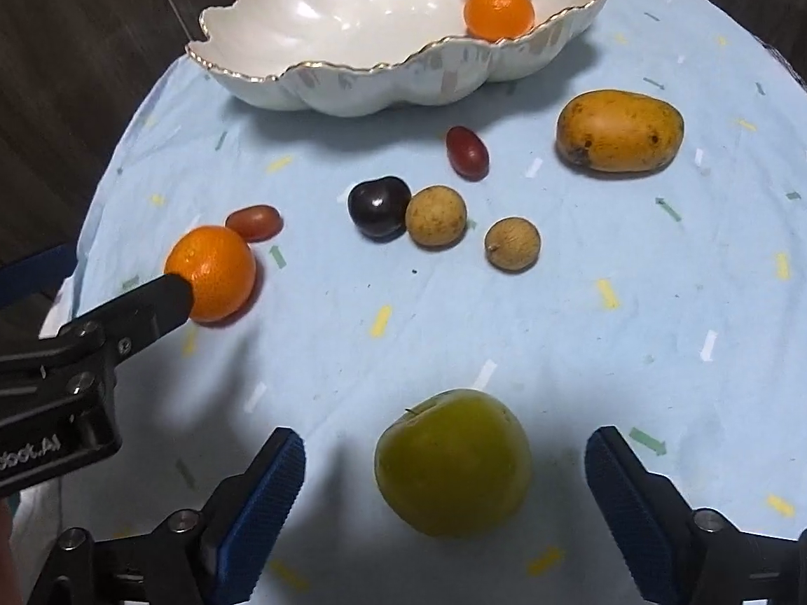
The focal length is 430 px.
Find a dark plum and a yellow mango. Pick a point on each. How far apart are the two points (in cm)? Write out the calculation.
Dark plum: pixel (379, 206), depth ≈ 18.4 cm
Yellow mango: pixel (619, 131), depth ≈ 17.5 cm
Difference in the image plane ≈ 11.6 cm
Depth difference = 18.4 - 17.5 = 0.9 cm
Distance = sqrt(difference in the image plane^2 + depth difference^2) = sqrt(11.6^2 + 0.9^2) = 11.6 cm
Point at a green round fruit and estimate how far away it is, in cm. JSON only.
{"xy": [452, 463], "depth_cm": 11.0}
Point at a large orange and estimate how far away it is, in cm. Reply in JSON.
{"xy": [211, 273], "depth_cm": 16.5}
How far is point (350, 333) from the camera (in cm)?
17.9
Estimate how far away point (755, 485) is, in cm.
12.8
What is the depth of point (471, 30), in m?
0.246
